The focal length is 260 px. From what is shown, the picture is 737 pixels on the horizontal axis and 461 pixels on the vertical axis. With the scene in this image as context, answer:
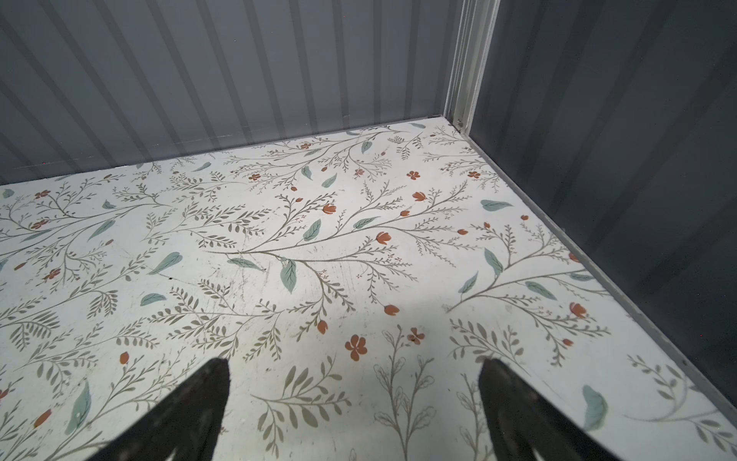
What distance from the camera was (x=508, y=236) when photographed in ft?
0.830

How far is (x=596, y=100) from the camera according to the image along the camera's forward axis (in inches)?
9.71

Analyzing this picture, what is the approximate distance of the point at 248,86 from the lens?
39.0 cm

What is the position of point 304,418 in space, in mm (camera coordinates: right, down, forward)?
(-34, 117, 167)

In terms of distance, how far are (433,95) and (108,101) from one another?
0.500 metres

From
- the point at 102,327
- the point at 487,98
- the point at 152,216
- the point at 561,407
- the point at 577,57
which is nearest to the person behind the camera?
the point at 561,407

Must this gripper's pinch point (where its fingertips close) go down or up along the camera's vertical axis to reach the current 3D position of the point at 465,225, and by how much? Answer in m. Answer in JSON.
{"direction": "up", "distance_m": 0.050}

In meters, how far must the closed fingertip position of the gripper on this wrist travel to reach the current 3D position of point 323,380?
0.103

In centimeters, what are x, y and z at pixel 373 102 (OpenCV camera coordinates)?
(3.0, -19.5, 43.9)

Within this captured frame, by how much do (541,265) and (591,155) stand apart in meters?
0.126

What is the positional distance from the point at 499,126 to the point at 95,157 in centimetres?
64.1

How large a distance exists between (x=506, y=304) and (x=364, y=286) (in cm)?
11.6

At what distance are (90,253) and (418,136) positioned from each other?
42.7 centimetres

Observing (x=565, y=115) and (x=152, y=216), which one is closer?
(x=565, y=115)

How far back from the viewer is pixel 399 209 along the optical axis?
0.290 meters

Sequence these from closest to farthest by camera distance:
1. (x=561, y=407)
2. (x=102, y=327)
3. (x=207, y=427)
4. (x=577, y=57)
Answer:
(x=207, y=427)
(x=561, y=407)
(x=102, y=327)
(x=577, y=57)

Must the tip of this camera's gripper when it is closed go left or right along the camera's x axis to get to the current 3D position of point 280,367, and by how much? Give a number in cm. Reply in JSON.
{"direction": "left", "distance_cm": 5.4}

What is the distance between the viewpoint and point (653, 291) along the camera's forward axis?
0.220 m

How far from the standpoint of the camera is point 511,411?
0.078 m

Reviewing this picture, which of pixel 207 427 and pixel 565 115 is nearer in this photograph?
pixel 207 427

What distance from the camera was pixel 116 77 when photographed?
1.168 feet

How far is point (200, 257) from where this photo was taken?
26.4 centimetres

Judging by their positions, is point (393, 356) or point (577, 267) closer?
point (393, 356)

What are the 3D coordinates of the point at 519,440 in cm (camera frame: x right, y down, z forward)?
(4.9, 6.1, 7.8)

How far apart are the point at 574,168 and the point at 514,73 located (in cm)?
14.8

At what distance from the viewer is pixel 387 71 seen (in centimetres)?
41.0

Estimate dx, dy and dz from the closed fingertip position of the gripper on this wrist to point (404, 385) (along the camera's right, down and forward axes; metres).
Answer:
(0.034, 0.052, 0.081)
